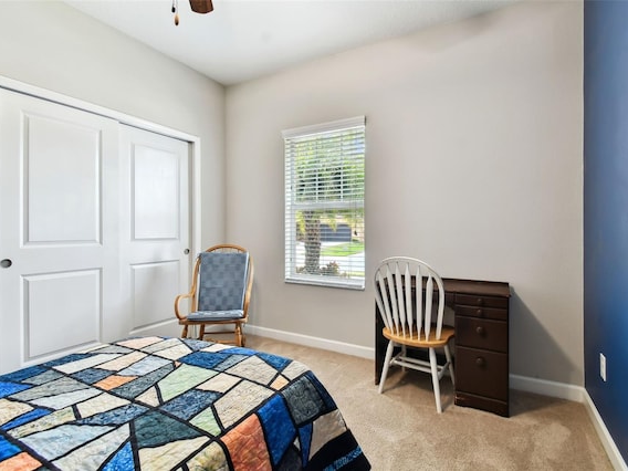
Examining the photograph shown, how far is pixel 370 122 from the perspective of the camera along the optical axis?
8.89 ft

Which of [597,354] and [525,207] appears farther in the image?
[525,207]

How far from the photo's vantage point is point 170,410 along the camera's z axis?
0.96m

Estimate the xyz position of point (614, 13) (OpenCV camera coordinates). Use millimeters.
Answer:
(1479, -1091, 1448)

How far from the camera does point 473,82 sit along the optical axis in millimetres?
2288

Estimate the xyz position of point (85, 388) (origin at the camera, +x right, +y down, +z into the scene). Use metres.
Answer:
(-0.78, 0.52, 1.10)

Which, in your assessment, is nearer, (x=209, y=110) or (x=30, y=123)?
(x=30, y=123)

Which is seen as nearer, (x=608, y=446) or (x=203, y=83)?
(x=608, y=446)

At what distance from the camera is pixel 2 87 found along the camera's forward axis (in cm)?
210

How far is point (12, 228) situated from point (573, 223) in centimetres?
371

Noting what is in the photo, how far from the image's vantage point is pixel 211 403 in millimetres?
997

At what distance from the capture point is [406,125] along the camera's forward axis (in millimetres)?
2552

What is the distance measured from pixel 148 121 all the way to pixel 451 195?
2722mm

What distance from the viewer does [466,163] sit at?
2.32 metres

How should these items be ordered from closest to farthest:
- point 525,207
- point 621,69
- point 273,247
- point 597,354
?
point 621,69
point 597,354
point 525,207
point 273,247

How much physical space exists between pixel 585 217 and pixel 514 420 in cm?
135

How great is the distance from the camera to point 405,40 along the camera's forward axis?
2564mm

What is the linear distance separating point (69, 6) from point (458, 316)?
354 cm

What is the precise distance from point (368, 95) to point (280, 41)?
35.5 inches

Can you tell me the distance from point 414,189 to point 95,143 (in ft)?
8.47

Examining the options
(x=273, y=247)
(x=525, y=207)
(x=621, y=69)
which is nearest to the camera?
(x=621, y=69)

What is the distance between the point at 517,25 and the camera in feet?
7.01

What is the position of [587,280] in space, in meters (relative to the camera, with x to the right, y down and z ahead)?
(1.74, 0.28, 1.87)
